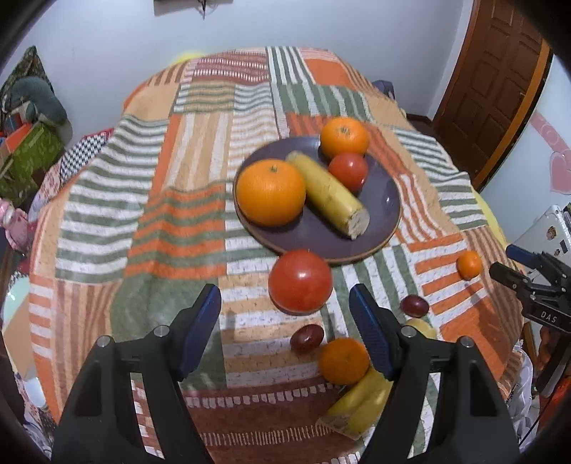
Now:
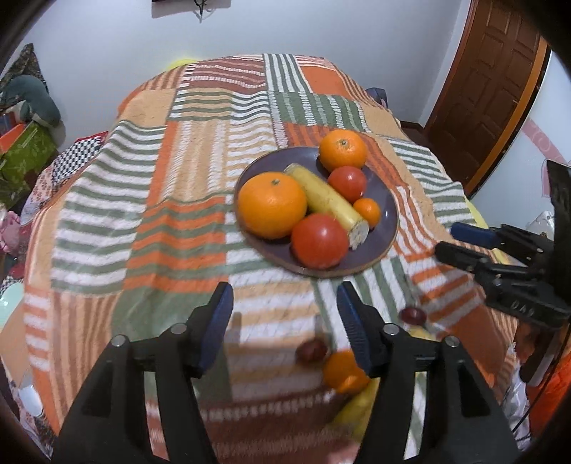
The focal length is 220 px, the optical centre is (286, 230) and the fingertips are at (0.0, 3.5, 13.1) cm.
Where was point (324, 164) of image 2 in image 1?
[325, 152]
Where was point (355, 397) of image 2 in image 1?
[352, 389]
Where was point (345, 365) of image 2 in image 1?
[341, 355]
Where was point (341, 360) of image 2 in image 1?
[338, 350]
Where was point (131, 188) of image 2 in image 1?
[135, 180]
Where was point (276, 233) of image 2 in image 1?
[274, 220]
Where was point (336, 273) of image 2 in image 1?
[335, 261]
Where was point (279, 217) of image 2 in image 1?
[277, 204]
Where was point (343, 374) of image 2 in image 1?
[339, 364]
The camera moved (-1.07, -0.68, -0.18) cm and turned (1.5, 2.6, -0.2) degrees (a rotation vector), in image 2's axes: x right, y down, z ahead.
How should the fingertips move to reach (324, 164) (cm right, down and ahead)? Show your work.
In image 1: (325, 152)
Lens distortion: small
Corrected for the turn = (325, 152) rotated by (-1.5, -2.6, 0.2) degrees = (315, 159)
Parallax in x = 315 - 324 = -9 px, too small to triangulate
Estimated depth ~ 27.2 cm
Right of the camera ~ 4.9 cm
Down from the camera ~ -8.4 cm
Offset = (right, down, depth) - fingertips = (4.9, -8.4, 27.2) - (0.0, 3.5, 13.1) = (4.9, -11.9, 14.1) cm
Between the fingers? no
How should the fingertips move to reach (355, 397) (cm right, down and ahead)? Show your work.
In image 1: (352, 389)
Lens distortion: too large to triangulate
Estimated depth ~ 11.9 cm
Right of the camera ~ 5.0 cm
Down from the camera ~ 12.1 cm
Offset = (right, down, depth) - fingertips = (5.0, 12.1, 11.9) - (0.0, 3.5, 13.1) = (5.0, 8.6, -1.2) cm
Between the fingers? no
